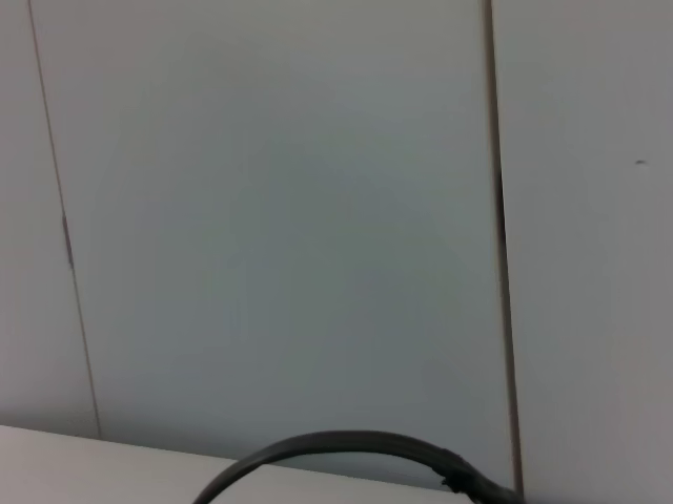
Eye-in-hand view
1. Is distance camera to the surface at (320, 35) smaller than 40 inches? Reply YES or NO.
YES
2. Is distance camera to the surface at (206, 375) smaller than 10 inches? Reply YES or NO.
NO
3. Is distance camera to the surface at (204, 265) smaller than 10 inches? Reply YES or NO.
NO
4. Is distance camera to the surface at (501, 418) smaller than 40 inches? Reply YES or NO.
YES
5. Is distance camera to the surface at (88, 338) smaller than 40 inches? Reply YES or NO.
YES
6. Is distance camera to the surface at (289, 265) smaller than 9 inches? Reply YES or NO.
NO
